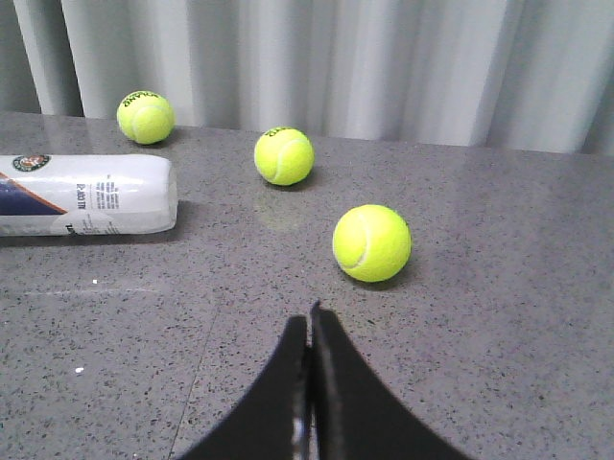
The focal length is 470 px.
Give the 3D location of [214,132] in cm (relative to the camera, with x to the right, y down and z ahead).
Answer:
(-12.6, -12.2, 66.8)

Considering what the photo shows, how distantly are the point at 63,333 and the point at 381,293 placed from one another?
0.812 ft

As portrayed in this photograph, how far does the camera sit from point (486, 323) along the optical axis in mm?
378

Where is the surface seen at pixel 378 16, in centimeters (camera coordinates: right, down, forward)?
(9.2, -25.1, 58.9)

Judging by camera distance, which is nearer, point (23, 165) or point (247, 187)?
point (23, 165)

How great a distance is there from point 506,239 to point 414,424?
1.478ft

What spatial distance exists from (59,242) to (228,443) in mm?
432

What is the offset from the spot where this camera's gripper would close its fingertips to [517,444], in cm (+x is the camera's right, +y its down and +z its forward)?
(12.8, 10.7, 17.7)

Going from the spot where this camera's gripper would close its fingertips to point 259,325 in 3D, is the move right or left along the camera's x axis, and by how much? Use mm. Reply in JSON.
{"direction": "left", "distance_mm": 37}

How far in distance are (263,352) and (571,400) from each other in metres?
0.212

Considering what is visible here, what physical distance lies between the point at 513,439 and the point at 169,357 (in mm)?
231

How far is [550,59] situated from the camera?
62.6 cm

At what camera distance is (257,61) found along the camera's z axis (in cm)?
64.4

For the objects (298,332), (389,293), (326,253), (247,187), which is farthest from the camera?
(247,187)

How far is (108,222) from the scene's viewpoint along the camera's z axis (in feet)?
1.387

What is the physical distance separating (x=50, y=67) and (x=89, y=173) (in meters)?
0.344

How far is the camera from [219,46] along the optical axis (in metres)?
0.638

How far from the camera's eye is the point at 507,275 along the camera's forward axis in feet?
1.410

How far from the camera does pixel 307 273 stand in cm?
41.7

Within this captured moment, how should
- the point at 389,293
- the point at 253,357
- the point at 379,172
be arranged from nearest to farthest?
1. the point at 253,357
2. the point at 389,293
3. the point at 379,172

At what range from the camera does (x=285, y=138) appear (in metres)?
0.515

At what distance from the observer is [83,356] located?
0.332 meters

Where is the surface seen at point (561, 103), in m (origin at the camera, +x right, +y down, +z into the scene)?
(0.349, -0.156, 0.647)

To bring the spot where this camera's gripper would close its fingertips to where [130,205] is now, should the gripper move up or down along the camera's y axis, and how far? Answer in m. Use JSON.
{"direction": "up", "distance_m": 0.044}

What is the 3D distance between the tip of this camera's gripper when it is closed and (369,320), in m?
0.266

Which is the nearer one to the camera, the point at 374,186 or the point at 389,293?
the point at 389,293

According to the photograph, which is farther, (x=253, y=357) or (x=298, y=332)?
(x=253, y=357)
